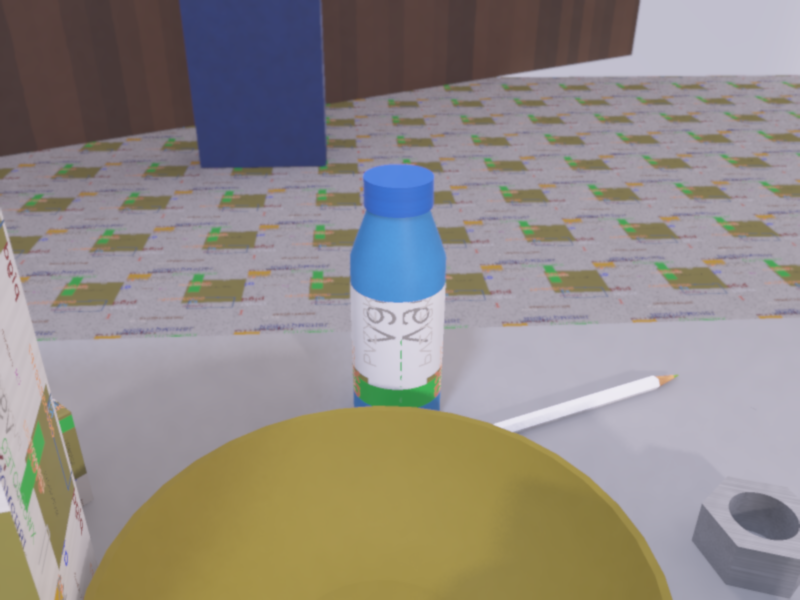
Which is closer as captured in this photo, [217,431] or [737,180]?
[217,431]

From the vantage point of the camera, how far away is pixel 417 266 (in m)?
0.310

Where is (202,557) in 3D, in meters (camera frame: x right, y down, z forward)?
(-0.069, 0.090, 0.255)

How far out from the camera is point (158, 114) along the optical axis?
11.289 ft

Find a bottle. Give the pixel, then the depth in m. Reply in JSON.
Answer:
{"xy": [397, 292], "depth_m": 0.312}

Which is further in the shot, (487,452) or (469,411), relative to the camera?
(469,411)

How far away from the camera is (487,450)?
283 millimetres

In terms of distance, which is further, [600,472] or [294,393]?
[294,393]

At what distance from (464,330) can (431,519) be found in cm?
16.7

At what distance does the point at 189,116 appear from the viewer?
353.2 cm

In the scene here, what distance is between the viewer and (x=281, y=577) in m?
0.267

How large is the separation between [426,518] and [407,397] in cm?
6.8

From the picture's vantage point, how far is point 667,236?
244.8 centimetres

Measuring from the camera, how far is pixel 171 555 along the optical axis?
247 mm

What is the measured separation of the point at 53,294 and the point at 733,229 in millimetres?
2171

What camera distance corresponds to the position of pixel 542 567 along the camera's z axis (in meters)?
0.259

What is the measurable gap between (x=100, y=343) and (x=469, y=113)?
357.6 cm

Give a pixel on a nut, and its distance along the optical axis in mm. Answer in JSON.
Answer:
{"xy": [747, 550], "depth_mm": 265}

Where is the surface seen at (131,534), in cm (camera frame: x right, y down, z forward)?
(-8.6, 7.5, 23.5)
